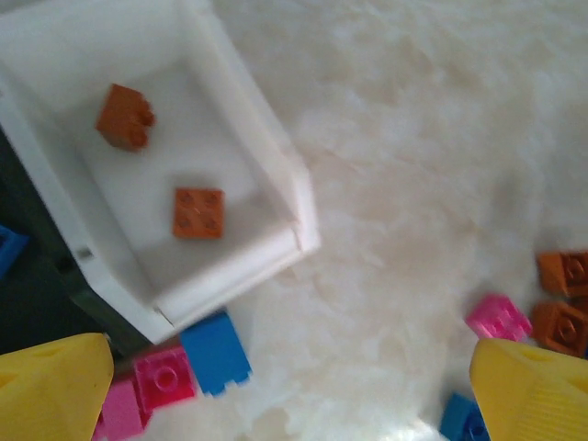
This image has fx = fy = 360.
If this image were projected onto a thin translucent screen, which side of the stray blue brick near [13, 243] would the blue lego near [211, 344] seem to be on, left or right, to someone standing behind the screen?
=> left
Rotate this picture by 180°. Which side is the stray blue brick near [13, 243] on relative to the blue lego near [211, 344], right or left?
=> right
